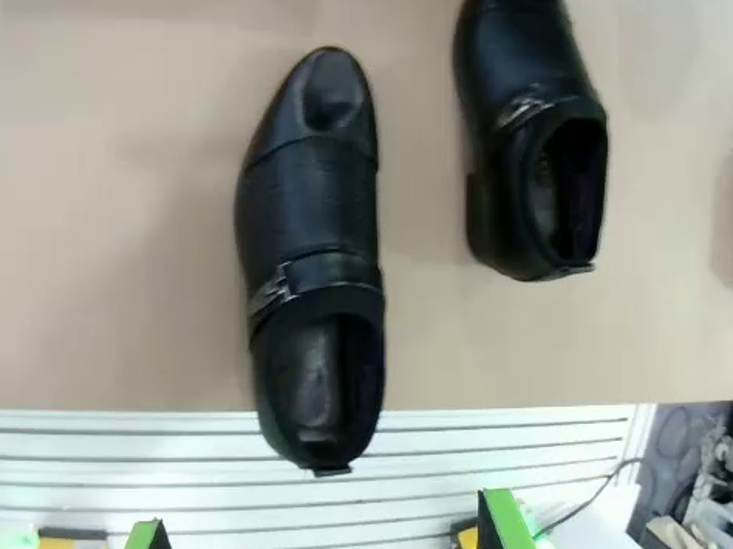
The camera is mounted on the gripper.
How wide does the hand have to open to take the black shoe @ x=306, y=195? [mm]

86 mm

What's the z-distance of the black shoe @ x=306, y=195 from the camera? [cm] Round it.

32 cm

